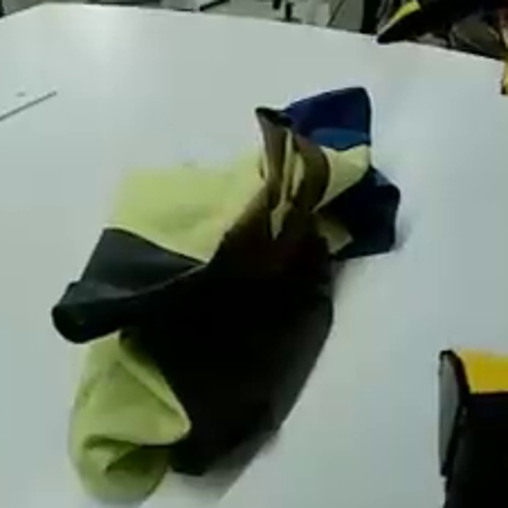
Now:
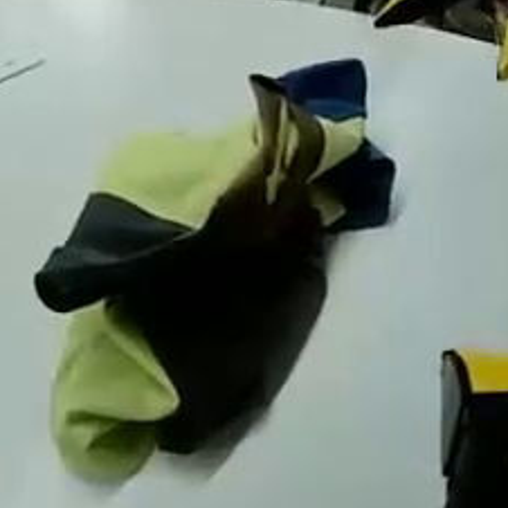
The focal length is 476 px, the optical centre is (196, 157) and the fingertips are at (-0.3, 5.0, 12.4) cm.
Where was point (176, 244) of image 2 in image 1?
[188, 277]
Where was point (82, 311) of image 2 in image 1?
[97, 341]
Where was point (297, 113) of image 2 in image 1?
[303, 144]
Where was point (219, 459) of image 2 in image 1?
[229, 479]
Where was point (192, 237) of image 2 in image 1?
[202, 270]
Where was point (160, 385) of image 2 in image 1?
[172, 411]
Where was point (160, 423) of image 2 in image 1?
[173, 447]
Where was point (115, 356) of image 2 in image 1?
[130, 384]
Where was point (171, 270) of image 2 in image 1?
[184, 302]
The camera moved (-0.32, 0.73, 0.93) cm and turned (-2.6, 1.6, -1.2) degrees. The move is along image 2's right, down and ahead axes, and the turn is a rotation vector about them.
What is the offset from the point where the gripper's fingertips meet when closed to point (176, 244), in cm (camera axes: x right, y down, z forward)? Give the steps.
Same point in image 1: (188, 277)
Lens distortion: too large to triangulate
Depth ≈ 20.0 cm
Right of the camera = (x - centre x) * depth / focal length = (176 - 196) * 20.0 / 476 = -0.8 cm
Down from the camera = (y - centre y) * depth / focal length = (244 - 157) * 20.0 / 476 = 3.7 cm
Offset = (right, down, depth) - fingertips = (-0.8, 3.7, 20.0) - (-0.3, 5.0, 12.4) = (-0.5, -1.3, 7.6) cm
Is that point where the fingertips would close? no
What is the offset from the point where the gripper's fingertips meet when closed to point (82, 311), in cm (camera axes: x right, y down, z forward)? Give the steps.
Same point in image 1: (97, 341)
Lens distortion: too large to triangulate
Depth ≈ 23.1 cm
Right of the camera ≈ -5.9 cm
Down from the camera ≈ 7.9 cm
Offset = (right, down, depth) - fingertips = (-5.9, 7.9, 23.1) - (-0.3, 5.0, 12.4) = (-5.6, 2.9, 10.7) cm
Is that point where the fingertips would close? no
